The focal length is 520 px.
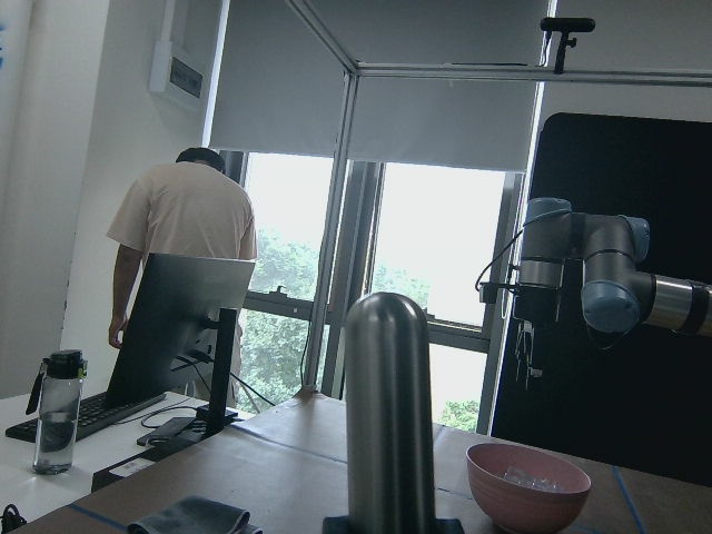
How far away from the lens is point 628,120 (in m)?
2.116

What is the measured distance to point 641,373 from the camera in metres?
2.031

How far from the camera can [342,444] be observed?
1.097 metres

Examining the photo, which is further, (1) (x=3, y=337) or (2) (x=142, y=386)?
(1) (x=3, y=337)

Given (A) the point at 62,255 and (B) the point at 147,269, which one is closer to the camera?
(B) the point at 147,269

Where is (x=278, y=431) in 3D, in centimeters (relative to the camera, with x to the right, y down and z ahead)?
(-16.9, 34.9, 112.1)

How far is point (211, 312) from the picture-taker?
1.276 m

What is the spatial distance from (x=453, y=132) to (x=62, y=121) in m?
1.712

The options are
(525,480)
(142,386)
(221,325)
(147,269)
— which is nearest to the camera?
(525,480)

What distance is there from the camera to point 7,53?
2.076 meters

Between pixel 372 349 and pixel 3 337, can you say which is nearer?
pixel 372 349

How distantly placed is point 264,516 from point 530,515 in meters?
0.388

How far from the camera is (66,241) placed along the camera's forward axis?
7.001 ft

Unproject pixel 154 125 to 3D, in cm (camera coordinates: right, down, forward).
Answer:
(-96.0, -68.7, 245.2)

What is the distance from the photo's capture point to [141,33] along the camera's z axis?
2273mm

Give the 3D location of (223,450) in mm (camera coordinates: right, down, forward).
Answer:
(-252, 339, 976)

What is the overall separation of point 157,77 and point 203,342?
1.629 m

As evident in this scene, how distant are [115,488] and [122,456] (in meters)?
0.376

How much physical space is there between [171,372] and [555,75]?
113.7cm

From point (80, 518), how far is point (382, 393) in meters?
0.721

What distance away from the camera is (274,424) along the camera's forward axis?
1.165m

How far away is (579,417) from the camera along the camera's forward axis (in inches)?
82.41

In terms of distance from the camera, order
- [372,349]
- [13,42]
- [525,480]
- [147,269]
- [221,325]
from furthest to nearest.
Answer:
[13,42] > [221,325] > [147,269] > [525,480] > [372,349]
